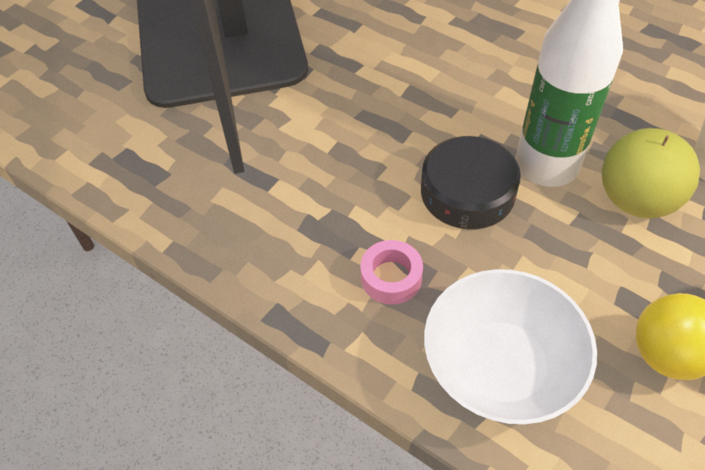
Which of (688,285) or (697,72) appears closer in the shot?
(688,285)

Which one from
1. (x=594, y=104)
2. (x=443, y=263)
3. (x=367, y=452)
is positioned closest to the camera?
(x=594, y=104)

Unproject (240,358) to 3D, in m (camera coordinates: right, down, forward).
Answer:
(-0.249, 0.275, 1.575)

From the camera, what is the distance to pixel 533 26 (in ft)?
2.535

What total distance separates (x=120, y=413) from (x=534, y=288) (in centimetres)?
120.0

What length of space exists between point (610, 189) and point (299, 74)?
0.325 m

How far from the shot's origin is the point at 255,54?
2.441ft

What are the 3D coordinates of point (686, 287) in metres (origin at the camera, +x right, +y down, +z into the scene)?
(0.273, 0.043, 0.580)

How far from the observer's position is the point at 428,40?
76.5cm

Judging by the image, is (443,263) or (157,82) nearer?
(443,263)

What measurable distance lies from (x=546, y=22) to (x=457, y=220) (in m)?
0.303

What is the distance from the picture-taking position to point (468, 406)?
1.603 feet

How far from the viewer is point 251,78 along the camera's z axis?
0.724 metres

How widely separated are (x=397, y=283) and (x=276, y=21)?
362 mm

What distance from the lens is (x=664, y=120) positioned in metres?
0.687

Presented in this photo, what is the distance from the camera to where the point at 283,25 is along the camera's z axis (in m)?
0.770

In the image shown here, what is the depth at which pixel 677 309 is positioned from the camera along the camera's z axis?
501mm
